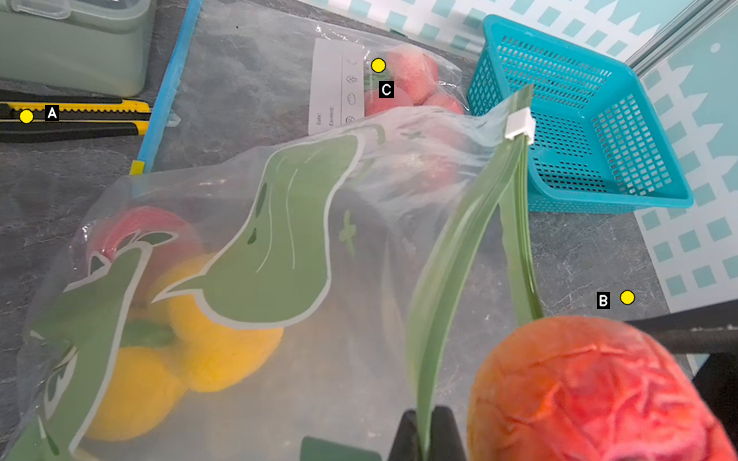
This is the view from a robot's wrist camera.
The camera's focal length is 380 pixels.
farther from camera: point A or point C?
Point C.

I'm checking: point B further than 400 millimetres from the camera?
Yes.

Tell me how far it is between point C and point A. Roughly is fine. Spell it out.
Three hundred nine millimetres.

